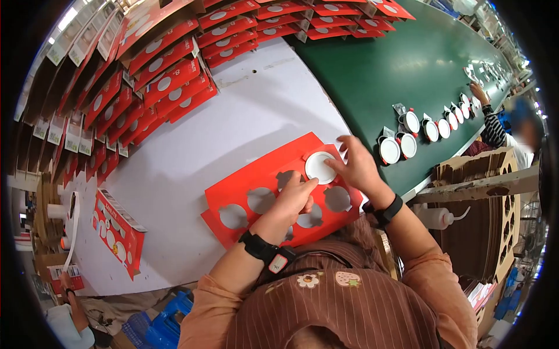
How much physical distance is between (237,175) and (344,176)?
0.775ft

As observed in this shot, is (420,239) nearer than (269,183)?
Yes

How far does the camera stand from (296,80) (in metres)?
0.510

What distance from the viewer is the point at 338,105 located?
50.0 centimetres

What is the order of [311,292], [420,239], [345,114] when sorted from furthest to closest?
[345,114] > [420,239] > [311,292]

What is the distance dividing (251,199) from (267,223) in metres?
0.165

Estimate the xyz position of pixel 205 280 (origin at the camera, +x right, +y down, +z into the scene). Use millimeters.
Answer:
(-135, 180, 264)

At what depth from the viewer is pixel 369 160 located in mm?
347

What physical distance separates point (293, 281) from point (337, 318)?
0.277ft

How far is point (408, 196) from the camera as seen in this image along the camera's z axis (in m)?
0.436

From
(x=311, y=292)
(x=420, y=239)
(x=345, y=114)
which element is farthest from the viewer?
(x=345, y=114)

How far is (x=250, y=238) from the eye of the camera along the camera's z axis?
11.88 inches

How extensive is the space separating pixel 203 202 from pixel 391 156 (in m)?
0.555

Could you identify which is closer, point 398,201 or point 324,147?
point 398,201

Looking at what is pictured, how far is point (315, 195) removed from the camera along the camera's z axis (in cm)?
40.2

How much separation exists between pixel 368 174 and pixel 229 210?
0.347 meters

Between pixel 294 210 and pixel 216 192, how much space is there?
19.0cm

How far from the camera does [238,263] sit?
28.8cm

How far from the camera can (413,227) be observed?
0.884ft

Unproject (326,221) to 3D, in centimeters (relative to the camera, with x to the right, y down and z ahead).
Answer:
(10.9, 9.7, 40.6)

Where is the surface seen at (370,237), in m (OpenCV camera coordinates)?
(0.269, 0.171, 0.466)

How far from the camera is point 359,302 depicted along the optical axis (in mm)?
178
